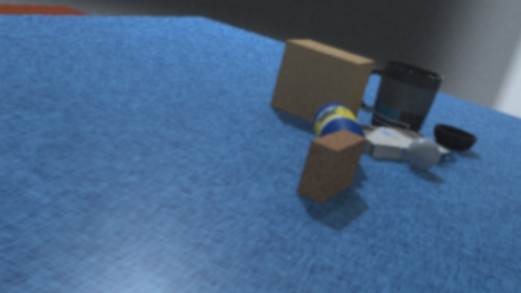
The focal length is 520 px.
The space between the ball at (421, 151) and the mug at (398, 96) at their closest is 0.104 m.
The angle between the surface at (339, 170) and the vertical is 0°.
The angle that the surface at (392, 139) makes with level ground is 1°.
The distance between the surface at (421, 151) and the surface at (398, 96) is 0.146 m.
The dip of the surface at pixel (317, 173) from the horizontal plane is 90°.
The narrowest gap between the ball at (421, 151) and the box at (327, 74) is 0.101 m.
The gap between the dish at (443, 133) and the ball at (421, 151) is 0.129 m.
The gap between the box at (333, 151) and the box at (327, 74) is 0.175 m.
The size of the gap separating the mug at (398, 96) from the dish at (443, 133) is 0.019 m.
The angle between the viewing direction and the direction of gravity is 71°.
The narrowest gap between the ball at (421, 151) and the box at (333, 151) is 0.130 m.
